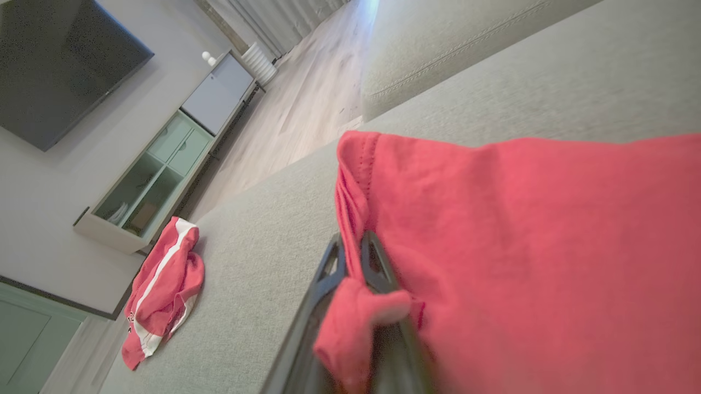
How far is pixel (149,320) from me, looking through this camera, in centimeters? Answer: About 30.9 centimeters.
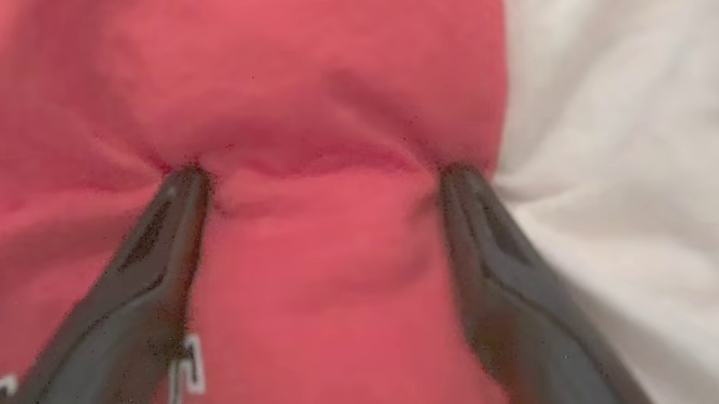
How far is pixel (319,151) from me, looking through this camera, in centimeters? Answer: About 9.1 centimeters.
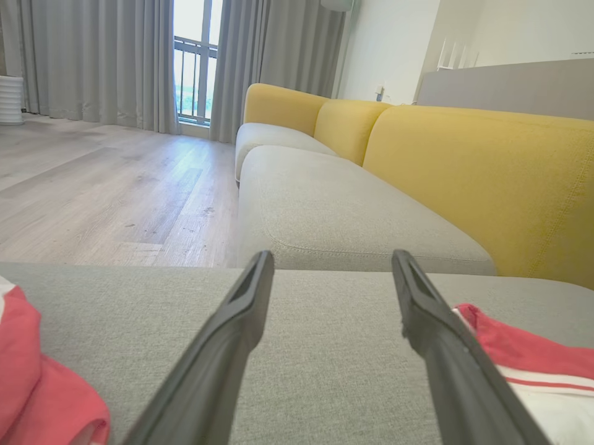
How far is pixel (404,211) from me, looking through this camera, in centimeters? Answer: About 76.4 centimeters.
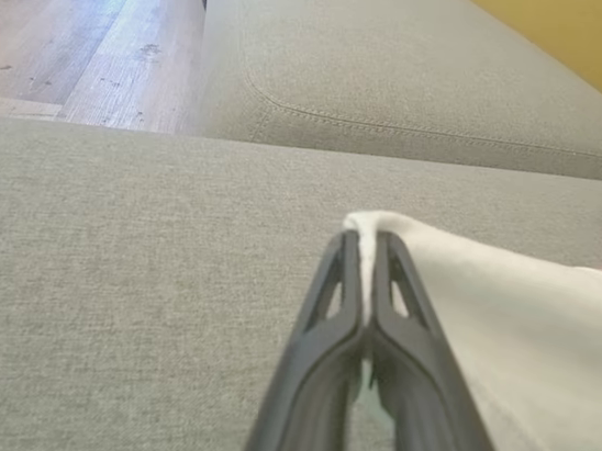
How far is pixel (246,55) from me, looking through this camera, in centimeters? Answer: About 58.7 centimeters.
